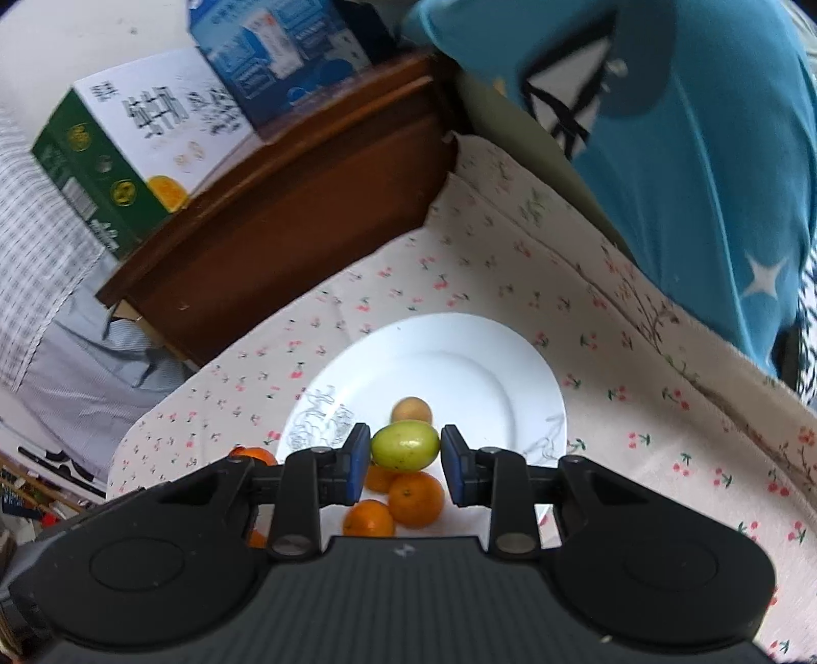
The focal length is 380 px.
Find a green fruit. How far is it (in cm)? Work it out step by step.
Location: (407, 446)
Opposite edges: (405, 420), (405, 471)
Size in pixels = 471 - 420 = 51 px
Real size: about 2.0 cm
Depth = focal length * real size / size in pixels = 380 * 2.0 / 51 = 14.9 cm
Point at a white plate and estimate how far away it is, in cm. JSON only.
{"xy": [483, 381], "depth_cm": 24.5}
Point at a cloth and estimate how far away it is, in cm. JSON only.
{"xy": [628, 358], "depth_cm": 19.7}
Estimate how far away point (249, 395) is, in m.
0.356
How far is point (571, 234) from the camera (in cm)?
20.6
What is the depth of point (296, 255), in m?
0.407
